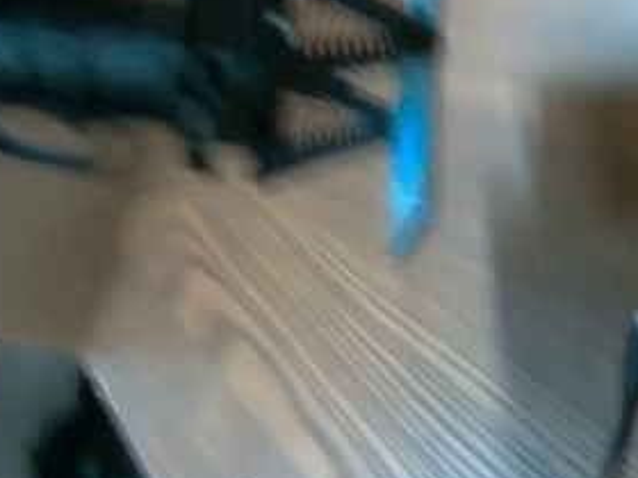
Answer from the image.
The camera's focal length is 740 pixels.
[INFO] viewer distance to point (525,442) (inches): 14
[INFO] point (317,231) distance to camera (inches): 22
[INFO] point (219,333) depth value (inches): 25
